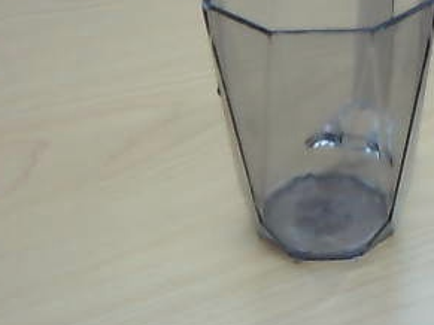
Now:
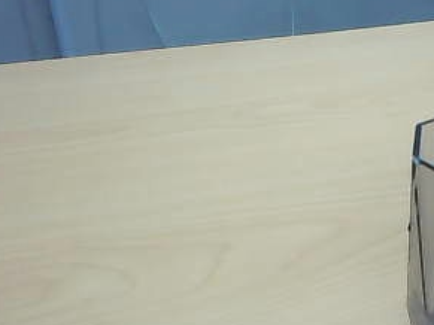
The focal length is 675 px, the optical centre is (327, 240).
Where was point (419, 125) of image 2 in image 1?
out of view
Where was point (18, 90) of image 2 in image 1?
out of view
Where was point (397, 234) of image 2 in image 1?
hidden
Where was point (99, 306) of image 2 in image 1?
out of view
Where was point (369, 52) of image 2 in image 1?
out of view
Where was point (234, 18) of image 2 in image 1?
out of view
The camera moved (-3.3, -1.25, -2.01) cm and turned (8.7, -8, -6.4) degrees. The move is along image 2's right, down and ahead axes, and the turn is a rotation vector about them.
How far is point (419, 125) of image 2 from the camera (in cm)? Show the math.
In image 1: out of view, so can't triangulate
Depth by eye: about 27.0 cm
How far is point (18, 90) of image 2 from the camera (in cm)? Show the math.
In image 1: out of view, so can't triangulate
Depth by eye: about 58.5 cm
